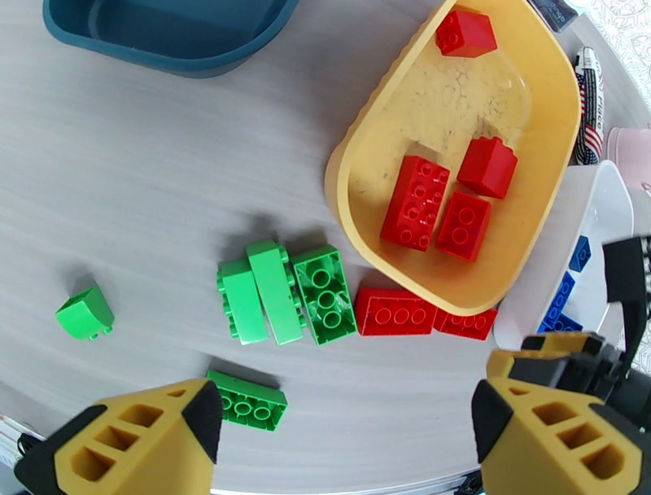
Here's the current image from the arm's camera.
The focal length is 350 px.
Q: Is the small red lego seen at (419, 190) too wide to grasp if the fingers open to 0.7 in? Return a boolean.
A: true
Q: How far should the long green lego seen at (268, 256) move left/right, up/down and forward/back, in the camera's frame, to reach where the yellow container seen at (434, 102) is? (in inches)
A: 4.7 in right, 4.7 in up, 1.9 in forward
Q: To bring the green brick seen at (320, 269) to the small red lego seen at (419, 190), is the motion to the right or to the left in the image?
A: right
Q: In the image, should the yellow container seen at (434, 102) move up or down to reach the small red lego seen at (419, 190)?
A: down
Q: To place the green brick seen at (320, 269) at the yellow container seen at (434, 102), would a person move it down or up in the picture?
A: up
